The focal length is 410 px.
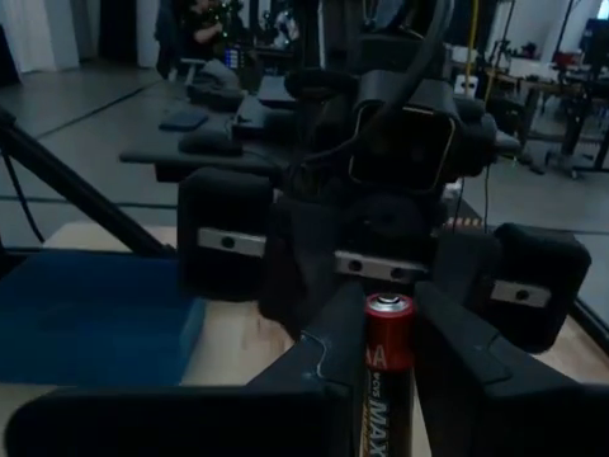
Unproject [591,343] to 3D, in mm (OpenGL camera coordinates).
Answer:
(357, -143, -473)

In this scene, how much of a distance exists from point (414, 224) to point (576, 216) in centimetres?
358.4

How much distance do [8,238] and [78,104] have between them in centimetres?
451.5

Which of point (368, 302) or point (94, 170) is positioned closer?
point (368, 302)

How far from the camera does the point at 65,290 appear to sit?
1.434ft

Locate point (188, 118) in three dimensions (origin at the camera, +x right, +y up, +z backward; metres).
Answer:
(-0.271, 0.260, -1.007)

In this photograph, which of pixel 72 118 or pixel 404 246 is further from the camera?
pixel 72 118

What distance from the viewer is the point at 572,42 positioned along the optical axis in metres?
4.669

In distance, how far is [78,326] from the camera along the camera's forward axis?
360mm

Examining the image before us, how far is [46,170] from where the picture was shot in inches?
17.25

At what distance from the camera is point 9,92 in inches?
182.76

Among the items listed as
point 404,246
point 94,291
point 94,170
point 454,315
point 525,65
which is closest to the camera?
point 454,315

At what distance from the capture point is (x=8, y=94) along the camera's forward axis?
453.7 centimetres

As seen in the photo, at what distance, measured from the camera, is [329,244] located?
0.174 metres

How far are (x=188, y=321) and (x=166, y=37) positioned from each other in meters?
4.800

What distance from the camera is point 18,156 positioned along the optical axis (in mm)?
432

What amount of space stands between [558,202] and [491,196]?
603mm

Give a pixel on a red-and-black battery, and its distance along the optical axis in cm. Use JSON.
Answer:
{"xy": [387, 352], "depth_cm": 9.1}
